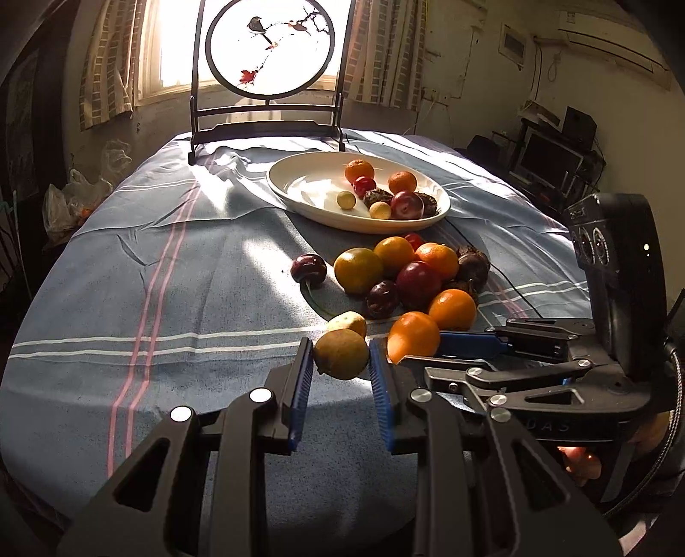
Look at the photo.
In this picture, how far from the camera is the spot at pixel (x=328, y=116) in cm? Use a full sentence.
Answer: The spot at pixel (x=328, y=116) has a depth from the camera of 112.2 centimetres.
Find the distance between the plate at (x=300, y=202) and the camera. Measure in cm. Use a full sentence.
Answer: The distance between the lens and the plate at (x=300, y=202) is 25.9 centimetres.
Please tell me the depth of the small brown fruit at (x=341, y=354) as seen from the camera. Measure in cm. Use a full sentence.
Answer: The camera is separated from the small brown fruit at (x=341, y=354) by 11.2 centimetres.
